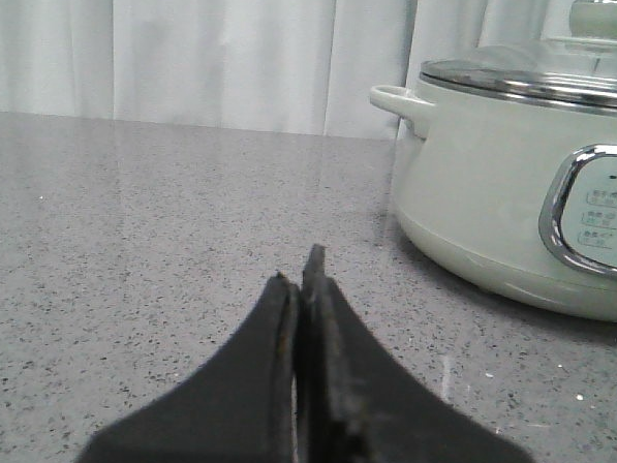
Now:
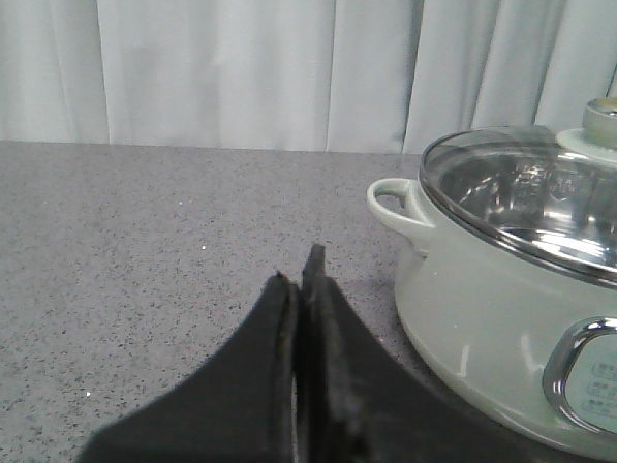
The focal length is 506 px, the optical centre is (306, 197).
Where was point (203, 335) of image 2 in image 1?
[205, 235]
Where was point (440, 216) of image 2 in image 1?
[443, 92]
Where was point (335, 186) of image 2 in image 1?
[333, 155]
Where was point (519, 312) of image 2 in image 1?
[516, 157]
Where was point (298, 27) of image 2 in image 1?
[301, 10]
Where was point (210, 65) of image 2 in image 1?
[216, 44]
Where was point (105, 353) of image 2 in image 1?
[109, 242]
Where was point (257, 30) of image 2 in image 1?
[263, 12]
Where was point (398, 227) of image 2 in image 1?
[400, 107]
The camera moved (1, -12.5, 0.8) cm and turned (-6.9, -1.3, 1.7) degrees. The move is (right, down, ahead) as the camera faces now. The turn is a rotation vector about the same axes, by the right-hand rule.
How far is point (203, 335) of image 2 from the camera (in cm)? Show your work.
In image 1: (205, 235)
Lens distortion: small
Without the rotation = (205, 235) rotated by (6.9, 1.3, -1.7) degrees = (217, 177)
Parallax in y = 177 - 335 = -158 px
Pixels from centre = 177 - 197 = -20 px
Depth = (focal length × move down - pixels from centre × move ahead) / parallax = (506 × (-12.5) - (-20) × 0.8) / (-158) = (-6325 - (-16)) / (-158) = -6309 / (-158) = 39.9 cm
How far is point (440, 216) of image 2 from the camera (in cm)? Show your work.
In image 1: (443, 92)
Lens distortion: small
Without the rotation = (443, 92) rotated by (6.9, 1.3, -1.7) degrees = (456, 21)
Parallax in y = 21 - 216 = -195 px
Pixels from centre = 21 - 197 = -176 px
Depth = (focal length × move down - pixels from centre × move ahead) / parallax = (506 × (-12.5) - (-176) × 0.8) / (-195) = (-6325 - (-140.8)) / (-195) = -6184.2 / (-195) = 31.7 cm
